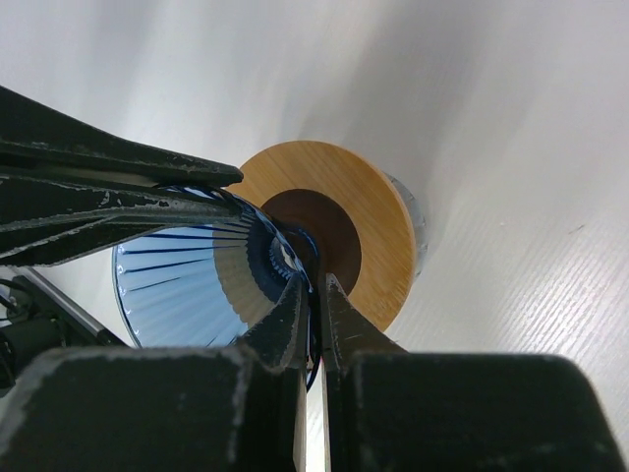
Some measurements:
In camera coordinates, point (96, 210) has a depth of 10.7 cm.
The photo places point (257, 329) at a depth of 9.0 cm.
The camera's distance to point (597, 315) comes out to 24.1 cm.
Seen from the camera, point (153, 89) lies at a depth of 36.3 cm.
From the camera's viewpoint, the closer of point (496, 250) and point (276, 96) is point (496, 250).
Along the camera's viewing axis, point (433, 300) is 28.2 cm out.
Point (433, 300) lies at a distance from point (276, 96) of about 20.2 cm.
